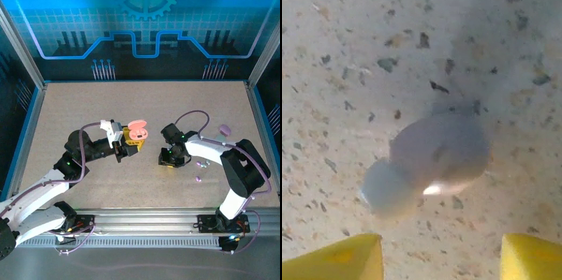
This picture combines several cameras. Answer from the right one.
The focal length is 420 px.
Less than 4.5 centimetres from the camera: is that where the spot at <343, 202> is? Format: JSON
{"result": false}
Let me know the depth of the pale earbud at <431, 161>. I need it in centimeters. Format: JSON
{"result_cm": 8.7}
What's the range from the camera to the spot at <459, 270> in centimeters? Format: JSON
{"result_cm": 10.9}
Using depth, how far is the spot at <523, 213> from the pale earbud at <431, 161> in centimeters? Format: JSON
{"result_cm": 2.5}
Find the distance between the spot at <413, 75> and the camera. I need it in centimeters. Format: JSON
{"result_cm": 8.8}
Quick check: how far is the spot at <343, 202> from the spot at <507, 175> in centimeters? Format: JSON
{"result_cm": 4.4}
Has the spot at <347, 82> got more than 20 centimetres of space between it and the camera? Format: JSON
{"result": false}
